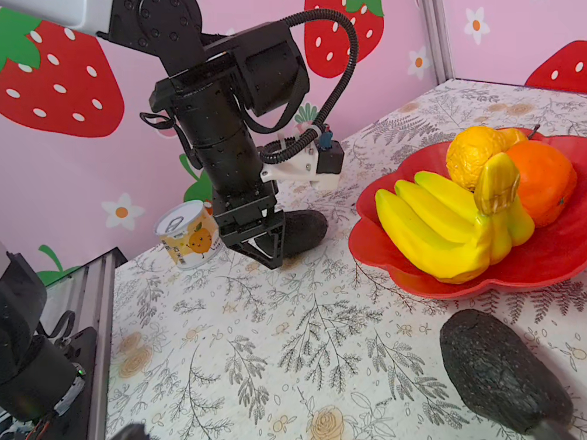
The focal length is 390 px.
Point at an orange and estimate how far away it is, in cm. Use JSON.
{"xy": [548, 177], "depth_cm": 34.4}
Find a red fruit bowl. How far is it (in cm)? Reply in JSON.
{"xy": [556, 265], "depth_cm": 30.4}
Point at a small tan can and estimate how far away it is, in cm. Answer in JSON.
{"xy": [186, 230], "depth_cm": 52.9}
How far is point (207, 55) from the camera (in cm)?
30.8
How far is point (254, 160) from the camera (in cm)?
37.5
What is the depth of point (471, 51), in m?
0.777
